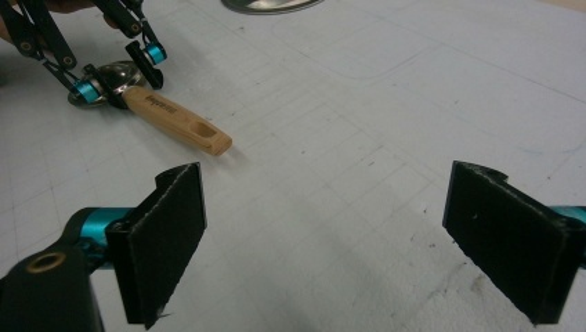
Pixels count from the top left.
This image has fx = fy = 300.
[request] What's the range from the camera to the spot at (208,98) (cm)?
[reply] 25.0 cm.
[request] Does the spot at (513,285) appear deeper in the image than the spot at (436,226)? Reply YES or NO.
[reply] NO.
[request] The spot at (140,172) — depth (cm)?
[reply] 20.5 cm.
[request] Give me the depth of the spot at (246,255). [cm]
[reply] 16.0 cm.
